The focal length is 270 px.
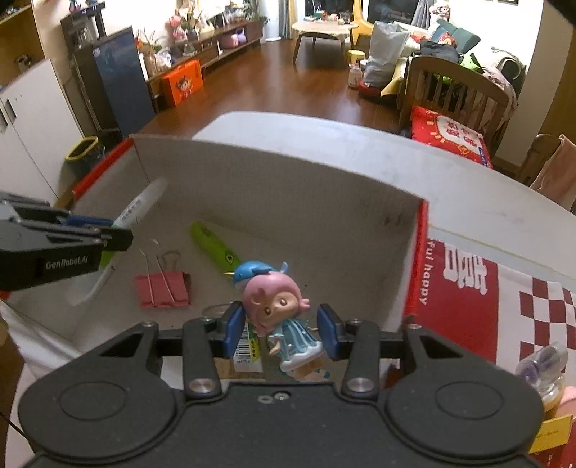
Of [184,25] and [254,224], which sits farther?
[184,25]

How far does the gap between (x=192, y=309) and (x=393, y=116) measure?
2.19m

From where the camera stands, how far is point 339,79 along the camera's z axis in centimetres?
231.4

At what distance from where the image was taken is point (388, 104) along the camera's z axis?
1.97 metres

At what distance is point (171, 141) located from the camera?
21.8cm

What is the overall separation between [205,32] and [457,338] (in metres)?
3.50

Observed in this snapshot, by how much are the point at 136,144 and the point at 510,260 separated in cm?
46.0

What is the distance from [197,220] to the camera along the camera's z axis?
29.1 cm

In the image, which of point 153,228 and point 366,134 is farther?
point 366,134

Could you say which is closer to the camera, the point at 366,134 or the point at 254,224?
the point at 254,224

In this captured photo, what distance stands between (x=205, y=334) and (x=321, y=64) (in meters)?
3.35

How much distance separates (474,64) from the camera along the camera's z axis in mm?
1015

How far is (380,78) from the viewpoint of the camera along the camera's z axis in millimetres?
1815

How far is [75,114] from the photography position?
4.471 ft

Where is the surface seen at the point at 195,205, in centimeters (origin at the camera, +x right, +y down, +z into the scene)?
(-9.4, -4.4, 27.6)

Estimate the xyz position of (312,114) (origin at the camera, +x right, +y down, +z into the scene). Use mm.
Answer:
(227, -996, 1855)

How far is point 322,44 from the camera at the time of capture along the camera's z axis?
315.7 cm

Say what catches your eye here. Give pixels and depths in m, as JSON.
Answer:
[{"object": "doll", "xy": [277, 306], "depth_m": 0.124}]
